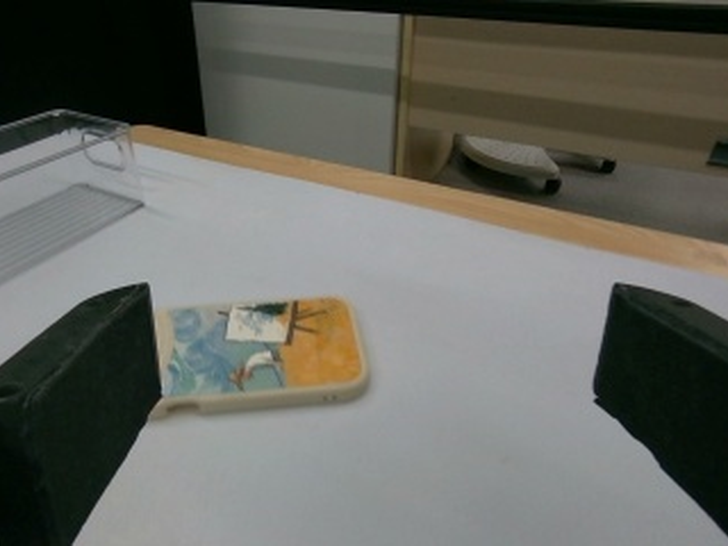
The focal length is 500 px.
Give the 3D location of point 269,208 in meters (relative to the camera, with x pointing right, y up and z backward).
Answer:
(-0.086, 0.059, -0.445)

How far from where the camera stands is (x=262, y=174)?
0.502 meters

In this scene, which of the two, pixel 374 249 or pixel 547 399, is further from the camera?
pixel 374 249

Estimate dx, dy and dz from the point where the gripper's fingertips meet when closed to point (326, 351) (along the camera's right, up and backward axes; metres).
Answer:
(-0.023, -0.036, -0.167)

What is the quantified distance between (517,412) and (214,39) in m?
1.716

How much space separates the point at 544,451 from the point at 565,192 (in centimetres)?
181.9

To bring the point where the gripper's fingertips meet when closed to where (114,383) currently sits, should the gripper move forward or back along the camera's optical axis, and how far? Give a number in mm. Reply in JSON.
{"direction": "back", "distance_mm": 36}

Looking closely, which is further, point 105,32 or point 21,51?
point 105,32

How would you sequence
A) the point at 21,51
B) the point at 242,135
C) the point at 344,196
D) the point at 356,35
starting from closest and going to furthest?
1. the point at 344,196
2. the point at 21,51
3. the point at 356,35
4. the point at 242,135

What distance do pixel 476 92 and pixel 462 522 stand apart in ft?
4.475

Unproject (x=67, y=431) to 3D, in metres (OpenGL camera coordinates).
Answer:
(-0.041, -0.022, -0.064)

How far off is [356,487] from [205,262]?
0.215 m

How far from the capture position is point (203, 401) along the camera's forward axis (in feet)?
0.826

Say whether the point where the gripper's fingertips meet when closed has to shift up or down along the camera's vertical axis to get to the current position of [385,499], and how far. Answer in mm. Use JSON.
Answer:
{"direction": "down", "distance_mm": 93}

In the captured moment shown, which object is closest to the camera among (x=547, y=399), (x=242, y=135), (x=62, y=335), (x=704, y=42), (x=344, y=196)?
(x=62, y=335)

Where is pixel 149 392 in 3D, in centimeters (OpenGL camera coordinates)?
(-3.9, -2.2, -8.7)

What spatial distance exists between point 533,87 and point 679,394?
140.8cm

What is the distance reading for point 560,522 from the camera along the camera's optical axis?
21.7cm

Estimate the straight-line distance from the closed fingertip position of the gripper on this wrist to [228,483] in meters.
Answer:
0.156

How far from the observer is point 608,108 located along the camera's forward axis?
1286 millimetres

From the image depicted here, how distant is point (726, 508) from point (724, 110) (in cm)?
141.3

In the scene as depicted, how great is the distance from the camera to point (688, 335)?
0.080 metres

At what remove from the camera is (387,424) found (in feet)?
0.836

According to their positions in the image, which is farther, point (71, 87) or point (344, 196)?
point (71, 87)

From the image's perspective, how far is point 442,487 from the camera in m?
0.227

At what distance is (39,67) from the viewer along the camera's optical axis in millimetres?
1053

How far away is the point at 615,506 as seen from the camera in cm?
22.4
